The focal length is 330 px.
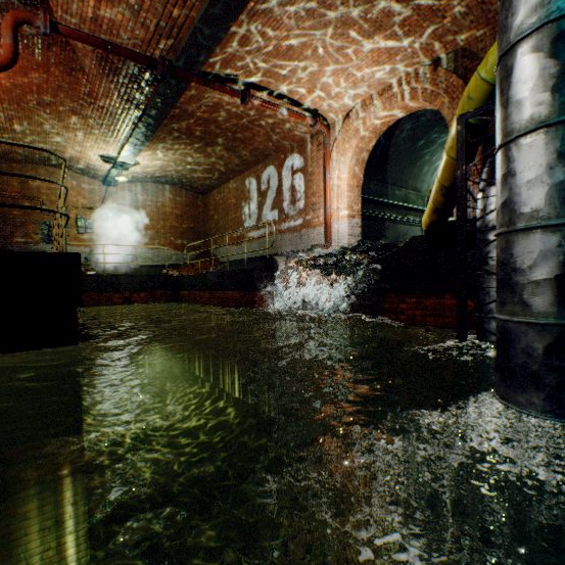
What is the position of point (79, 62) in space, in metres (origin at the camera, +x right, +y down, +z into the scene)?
(-4.71, -5.06, 7.85)

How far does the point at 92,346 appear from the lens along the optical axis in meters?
13.1

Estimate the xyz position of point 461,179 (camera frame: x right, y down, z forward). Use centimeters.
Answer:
(210, -120, 389)

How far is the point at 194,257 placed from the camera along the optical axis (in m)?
17.8

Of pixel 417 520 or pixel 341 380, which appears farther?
pixel 341 380

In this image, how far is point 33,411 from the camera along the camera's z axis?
13.3 feet

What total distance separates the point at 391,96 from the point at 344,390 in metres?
7.43

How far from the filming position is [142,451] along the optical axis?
889 cm

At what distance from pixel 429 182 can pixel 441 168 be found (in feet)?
31.1

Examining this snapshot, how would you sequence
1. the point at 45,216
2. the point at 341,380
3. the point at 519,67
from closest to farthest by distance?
the point at 519,67
the point at 341,380
the point at 45,216

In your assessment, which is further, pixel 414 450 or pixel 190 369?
pixel 190 369

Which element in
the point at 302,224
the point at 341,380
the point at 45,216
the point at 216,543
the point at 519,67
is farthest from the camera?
the point at 45,216

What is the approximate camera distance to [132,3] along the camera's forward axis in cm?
617

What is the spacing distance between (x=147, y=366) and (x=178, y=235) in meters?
6.98

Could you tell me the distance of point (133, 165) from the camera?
1349 cm

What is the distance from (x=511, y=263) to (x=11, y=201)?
17306 mm

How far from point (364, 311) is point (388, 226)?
266 inches

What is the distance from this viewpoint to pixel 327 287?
7.50 m

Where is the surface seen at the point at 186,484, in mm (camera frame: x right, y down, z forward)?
(-2228, 4697, 7377)

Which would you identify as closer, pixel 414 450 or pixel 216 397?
pixel 414 450

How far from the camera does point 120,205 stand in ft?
52.3

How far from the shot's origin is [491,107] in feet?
11.8

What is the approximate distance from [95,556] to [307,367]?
5.14 m
